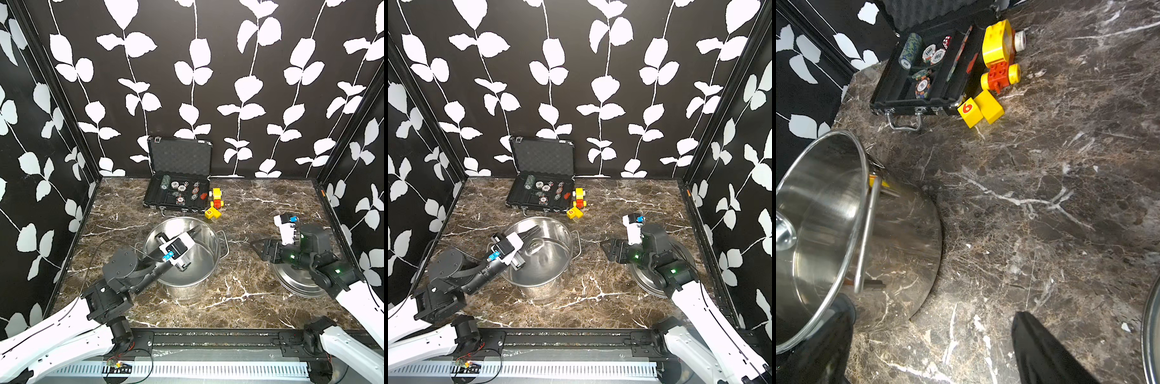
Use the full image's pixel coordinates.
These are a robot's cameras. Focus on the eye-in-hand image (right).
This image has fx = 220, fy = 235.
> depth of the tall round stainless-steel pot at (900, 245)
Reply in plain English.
The depth is 9.4 inches.
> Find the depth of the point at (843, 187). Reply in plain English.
12.3 inches from the camera.
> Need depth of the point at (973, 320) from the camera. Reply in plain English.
Roughly 11.1 inches from the viewpoint.
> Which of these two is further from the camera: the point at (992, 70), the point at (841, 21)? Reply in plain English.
The point at (841, 21), I'd say.
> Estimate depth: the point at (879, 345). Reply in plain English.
I'd estimate 12.5 inches.
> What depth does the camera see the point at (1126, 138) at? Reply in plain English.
Roughly 11.5 inches.
